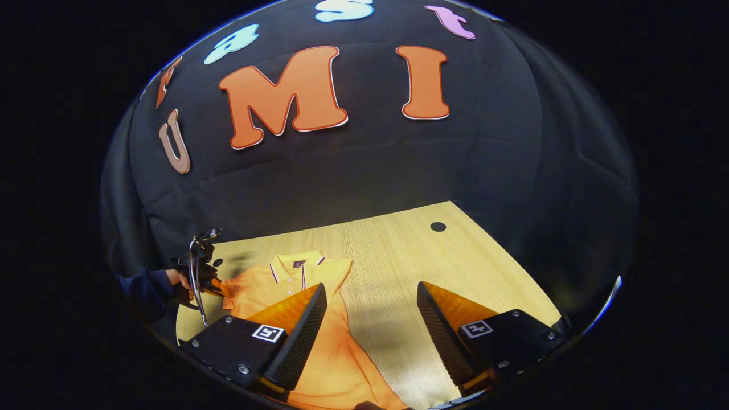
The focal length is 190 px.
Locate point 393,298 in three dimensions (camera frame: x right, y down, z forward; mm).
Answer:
(61, 219, 350)

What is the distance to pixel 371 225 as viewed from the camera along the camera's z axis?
2.010 ft

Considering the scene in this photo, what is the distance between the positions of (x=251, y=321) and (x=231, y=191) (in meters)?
0.593

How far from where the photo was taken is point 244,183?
1.599 ft

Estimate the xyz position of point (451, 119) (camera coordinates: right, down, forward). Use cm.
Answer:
(26.9, -31.8, 45.8)

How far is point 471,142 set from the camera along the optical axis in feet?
1.684

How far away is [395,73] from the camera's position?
1.167ft

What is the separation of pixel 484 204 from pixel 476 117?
41.1 centimetres

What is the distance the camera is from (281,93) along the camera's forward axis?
346 mm

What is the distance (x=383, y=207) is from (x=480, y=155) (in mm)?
426

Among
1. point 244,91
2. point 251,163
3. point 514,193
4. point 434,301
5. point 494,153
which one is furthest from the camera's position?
point 514,193

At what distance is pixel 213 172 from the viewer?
439 mm

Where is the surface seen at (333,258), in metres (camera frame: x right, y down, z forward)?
(-0.088, 0.155, 0.484)

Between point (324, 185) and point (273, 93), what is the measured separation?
0.353 m

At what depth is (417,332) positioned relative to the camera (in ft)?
0.862

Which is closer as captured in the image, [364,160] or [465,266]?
[465,266]

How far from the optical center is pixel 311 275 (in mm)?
424

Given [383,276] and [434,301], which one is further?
[383,276]

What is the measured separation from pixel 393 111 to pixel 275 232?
61.3cm

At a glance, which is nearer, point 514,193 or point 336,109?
point 336,109

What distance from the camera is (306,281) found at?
40.8 cm

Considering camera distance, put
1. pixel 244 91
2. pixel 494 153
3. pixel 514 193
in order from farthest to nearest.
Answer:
pixel 514 193 → pixel 494 153 → pixel 244 91

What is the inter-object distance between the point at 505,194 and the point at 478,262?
19.01 inches
